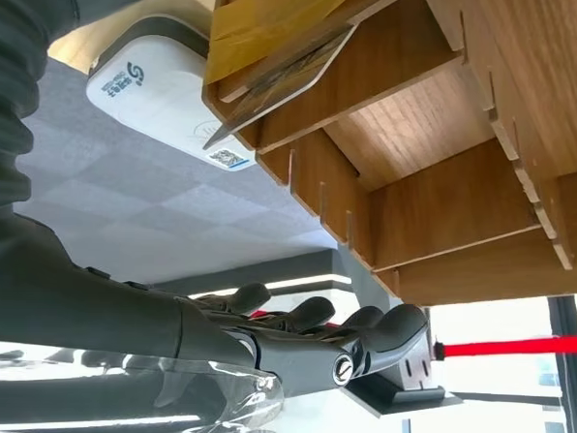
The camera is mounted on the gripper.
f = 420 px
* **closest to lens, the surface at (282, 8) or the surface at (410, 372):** The surface at (282, 8)
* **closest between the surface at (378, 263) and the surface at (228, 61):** The surface at (228, 61)
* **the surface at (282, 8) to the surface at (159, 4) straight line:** 0.087 metres
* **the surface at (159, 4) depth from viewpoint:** 0.214 metres
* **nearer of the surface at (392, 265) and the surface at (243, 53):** The surface at (243, 53)
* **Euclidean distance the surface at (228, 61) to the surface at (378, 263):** 0.136 metres
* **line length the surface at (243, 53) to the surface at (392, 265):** 0.137 metres
